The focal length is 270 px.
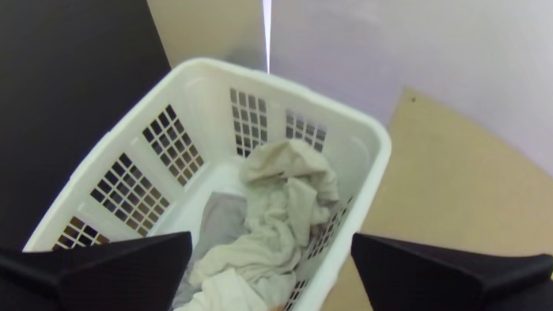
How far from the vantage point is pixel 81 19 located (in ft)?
2.10

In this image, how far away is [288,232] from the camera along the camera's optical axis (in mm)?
494

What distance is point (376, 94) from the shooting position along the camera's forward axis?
65.6cm

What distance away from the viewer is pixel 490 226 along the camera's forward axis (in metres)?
0.30

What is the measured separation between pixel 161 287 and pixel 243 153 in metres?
0.56

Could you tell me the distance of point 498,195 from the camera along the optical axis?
327mm

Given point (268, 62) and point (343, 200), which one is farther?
point (268, 62)

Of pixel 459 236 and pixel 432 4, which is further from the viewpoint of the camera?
pixel 432 4

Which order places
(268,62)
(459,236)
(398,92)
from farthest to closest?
1. (268,62)
2. (398,92)
3. (459,236)

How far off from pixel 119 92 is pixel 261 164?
2.500 ft

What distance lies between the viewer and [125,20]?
2.649 ft

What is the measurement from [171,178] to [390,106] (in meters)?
0.56

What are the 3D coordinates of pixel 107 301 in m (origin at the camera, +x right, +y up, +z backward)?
(-0.042, -0.036, -0.051)

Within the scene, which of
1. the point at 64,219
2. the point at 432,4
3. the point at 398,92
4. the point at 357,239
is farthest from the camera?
the point at 398,92

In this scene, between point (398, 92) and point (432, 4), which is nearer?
point (432, 4)

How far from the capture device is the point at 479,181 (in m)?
0.34

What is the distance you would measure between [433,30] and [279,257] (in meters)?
0.53

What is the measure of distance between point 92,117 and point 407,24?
3.477ft

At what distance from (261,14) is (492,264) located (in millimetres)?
758

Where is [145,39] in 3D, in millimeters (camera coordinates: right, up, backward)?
(-522, 475, -937)

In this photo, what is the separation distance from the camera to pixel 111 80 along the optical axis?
0.88 m

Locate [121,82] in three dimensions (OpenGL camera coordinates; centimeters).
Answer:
(-61.2, 29.7, -93.3)

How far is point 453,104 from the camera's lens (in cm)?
53.0
